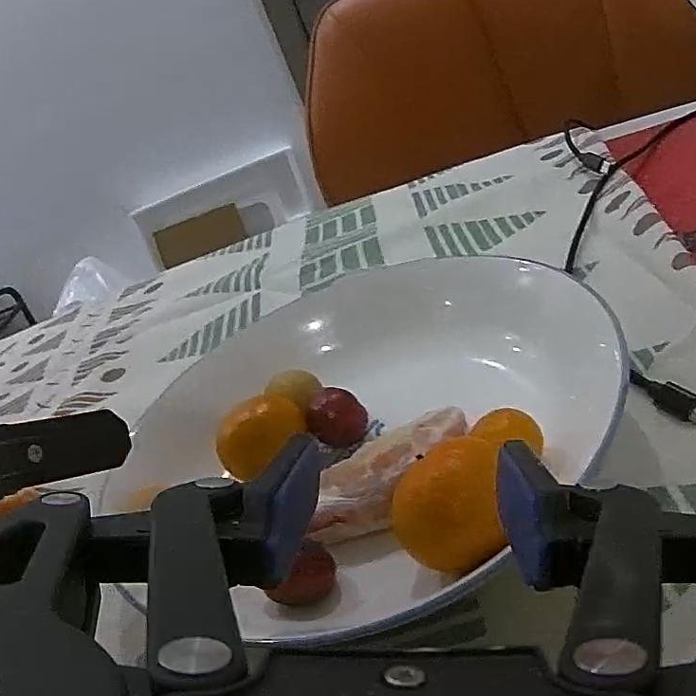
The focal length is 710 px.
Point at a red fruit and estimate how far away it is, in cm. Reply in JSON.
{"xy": [334, 416], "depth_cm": 27.4}
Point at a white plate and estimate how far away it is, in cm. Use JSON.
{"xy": [476, 335], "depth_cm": 29.5}
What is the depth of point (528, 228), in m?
0.41
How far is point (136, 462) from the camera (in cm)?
27.0
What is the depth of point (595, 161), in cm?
42.3
